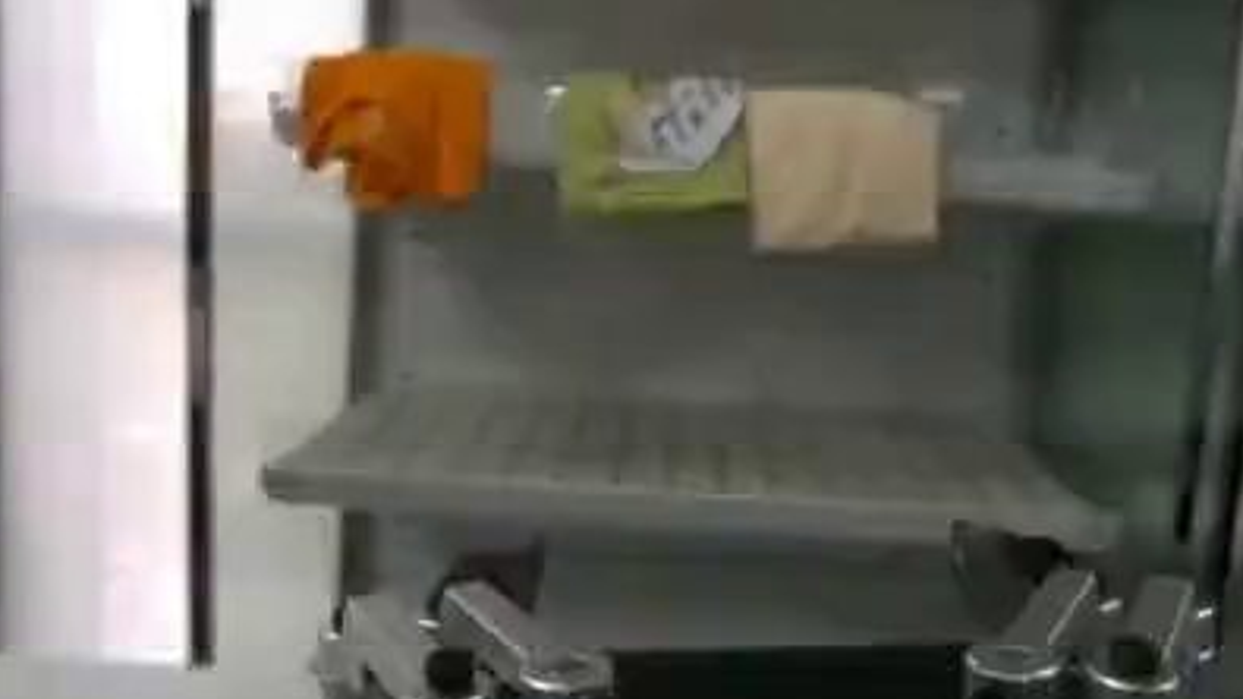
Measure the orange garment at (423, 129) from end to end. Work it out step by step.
True size ~ 18.3 cm
Edges: (303, 129), (489, 129)
Size in the image = 489 - 303 = 186 px
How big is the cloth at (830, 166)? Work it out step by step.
True size ~ 19.2 cm
Edges: (749, 171), (938, 161)
Size in the image = sqrt((938 - 749)**2 + (171 - 161)**2) = 189 px
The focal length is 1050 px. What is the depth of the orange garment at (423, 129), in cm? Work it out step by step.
Depth = focal length * true size / size in the image = 1050 * 18.3 / 186 = 103.3 cm
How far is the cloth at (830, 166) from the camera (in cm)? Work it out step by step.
Depth = focal length * true size / size in the image = 1050 * 19.2 / 189 = 106.7 cm
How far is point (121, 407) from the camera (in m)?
1.686
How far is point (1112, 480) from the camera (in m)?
1.160
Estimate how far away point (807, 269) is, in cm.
143.9
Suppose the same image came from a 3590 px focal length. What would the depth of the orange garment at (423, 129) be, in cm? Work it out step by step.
Depth = focal length * true size / size in the image = 3590 * 18.3 / 186 = 353.2 cm
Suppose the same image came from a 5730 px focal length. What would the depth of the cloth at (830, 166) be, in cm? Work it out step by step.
Depth = focal length * true size / size in the image = 5730 * 19.2 / 189 = 582.1 cm
